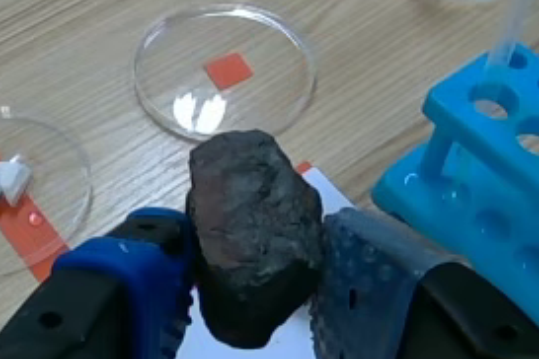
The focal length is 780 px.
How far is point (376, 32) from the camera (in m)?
0.393
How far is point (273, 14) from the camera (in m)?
0.401
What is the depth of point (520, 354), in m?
0.095
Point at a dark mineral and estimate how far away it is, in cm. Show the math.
Position in the image: (253, 212)
Opposite edges: (243, 132), (271, 333)
Size in the image = sqrt((271 - 243)**2 + (333 - 132)**2) = 203 px
Actual size ~ 3.6 cm
Depth = focal length * actual size / size in the image = 780 * 3.6 / 203 = 13.8 cm
